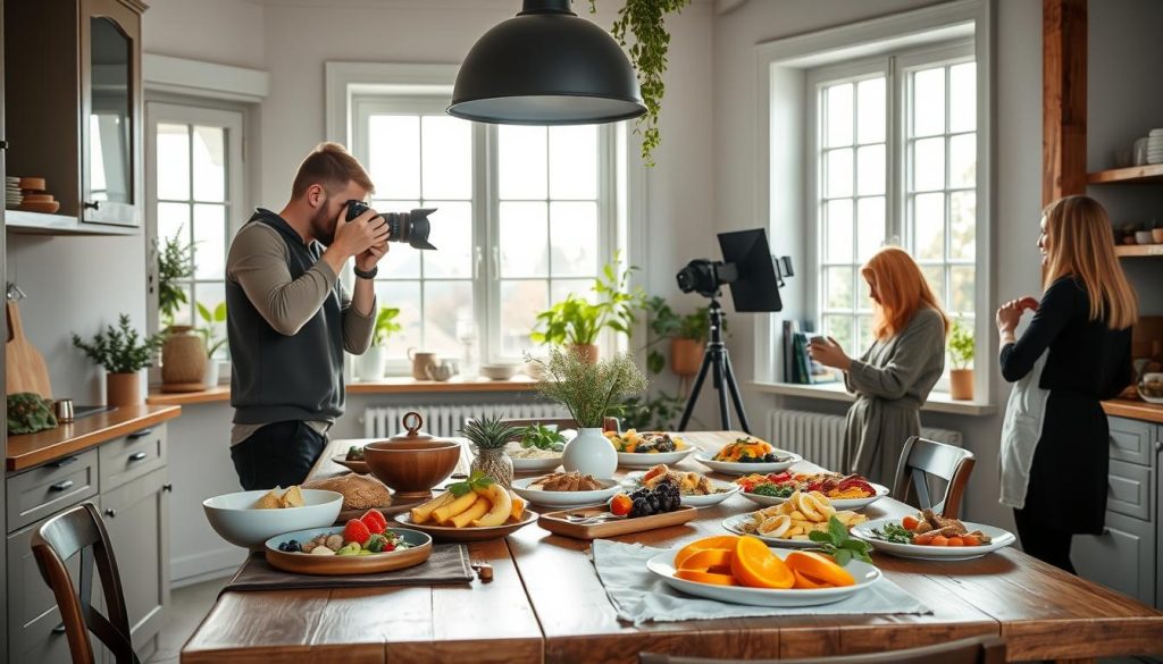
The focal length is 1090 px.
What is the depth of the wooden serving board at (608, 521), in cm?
205.7
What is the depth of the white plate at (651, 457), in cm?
288.9
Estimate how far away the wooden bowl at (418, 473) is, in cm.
227.9
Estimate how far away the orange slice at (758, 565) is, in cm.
159.7
